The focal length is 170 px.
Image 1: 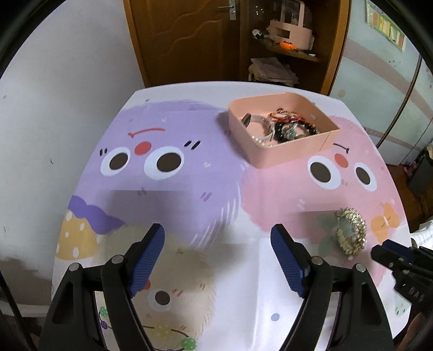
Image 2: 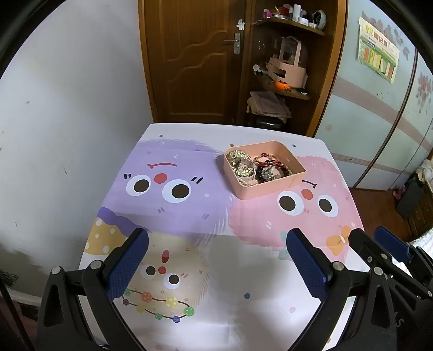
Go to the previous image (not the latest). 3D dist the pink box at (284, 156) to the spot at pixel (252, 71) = 1081 millimetres
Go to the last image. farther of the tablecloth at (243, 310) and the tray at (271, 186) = the tray
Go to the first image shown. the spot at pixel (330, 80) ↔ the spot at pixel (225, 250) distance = 908 millimetres
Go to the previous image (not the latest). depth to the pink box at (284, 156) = 228 millimetres
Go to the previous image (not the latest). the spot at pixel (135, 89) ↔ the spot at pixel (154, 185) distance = 1310 millimetres
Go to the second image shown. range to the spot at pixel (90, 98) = 646 millimetres
